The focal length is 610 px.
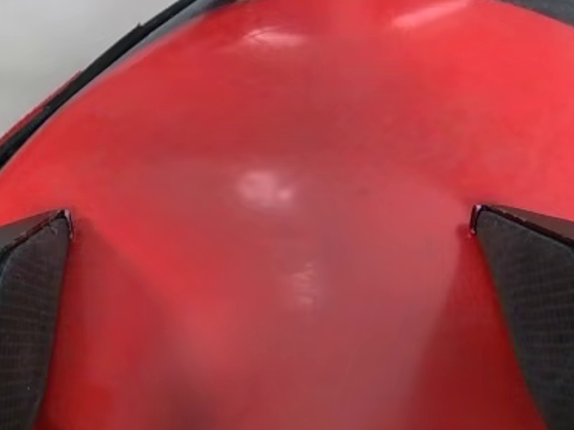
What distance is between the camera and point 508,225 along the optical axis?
96 millimetres

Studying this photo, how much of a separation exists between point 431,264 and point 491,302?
0.011m

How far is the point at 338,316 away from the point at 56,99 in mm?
70

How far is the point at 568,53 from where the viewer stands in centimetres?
12.4

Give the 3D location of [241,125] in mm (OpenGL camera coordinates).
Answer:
(-8, 16, -110)

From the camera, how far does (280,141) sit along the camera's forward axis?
0.109 m

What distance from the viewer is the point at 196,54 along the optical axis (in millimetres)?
114

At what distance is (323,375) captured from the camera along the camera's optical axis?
0.312 ft

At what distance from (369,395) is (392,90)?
0.055 m

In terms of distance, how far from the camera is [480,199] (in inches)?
4.31

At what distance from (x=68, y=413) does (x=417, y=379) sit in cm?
5.3

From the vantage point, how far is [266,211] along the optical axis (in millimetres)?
104

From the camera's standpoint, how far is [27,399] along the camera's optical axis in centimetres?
7.7

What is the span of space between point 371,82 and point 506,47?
29mm

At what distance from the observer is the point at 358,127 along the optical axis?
0.112m

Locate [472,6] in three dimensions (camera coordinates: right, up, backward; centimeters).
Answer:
(3.8, 4.2, -12.6)

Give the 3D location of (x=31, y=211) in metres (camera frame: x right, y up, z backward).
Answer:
(-0.044, 0.000, -0.100)
